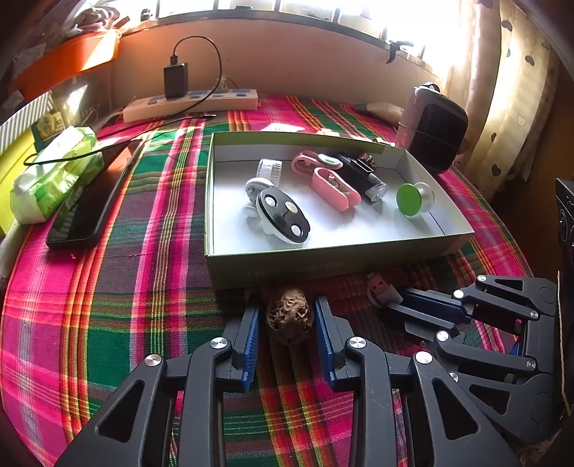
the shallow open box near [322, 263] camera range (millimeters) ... 128
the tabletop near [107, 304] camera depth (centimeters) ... 10.7
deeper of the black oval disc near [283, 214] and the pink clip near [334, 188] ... pink clip
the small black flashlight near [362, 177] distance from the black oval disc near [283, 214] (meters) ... 0.104
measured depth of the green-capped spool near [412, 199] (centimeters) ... 19.4
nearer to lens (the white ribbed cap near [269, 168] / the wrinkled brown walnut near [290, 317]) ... wrinkled brown walnut
